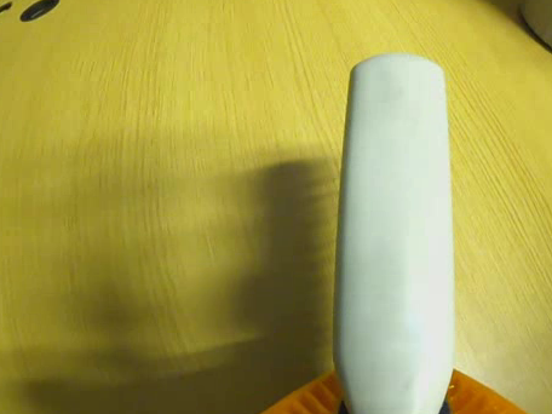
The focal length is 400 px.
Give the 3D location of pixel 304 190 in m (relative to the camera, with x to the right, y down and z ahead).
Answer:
(0.017, -0.011, 0.227)

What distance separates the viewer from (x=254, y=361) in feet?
0.608

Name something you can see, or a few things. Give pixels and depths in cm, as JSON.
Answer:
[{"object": "broom", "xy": [395, 236], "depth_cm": 10.2}]

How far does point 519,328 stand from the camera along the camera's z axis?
18.4 centimetres

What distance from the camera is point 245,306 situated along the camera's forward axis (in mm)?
198

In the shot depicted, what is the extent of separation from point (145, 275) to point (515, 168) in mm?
253

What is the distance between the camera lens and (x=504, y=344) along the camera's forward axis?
0.180 meters

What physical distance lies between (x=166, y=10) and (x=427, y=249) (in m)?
0.335

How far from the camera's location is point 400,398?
8.7cm

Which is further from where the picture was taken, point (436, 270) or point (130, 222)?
point (130, 222)

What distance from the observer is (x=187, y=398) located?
0.177m

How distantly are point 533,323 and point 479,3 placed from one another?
37.3 cm

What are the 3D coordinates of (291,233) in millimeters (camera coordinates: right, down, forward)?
(8, 16, 215)

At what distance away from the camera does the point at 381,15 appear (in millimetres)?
305

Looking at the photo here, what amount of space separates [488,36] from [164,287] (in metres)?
0.363

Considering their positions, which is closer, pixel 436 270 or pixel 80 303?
pixel 436 270

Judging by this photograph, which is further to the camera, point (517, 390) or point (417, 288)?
point (517, 390)

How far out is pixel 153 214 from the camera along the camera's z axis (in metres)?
0.223
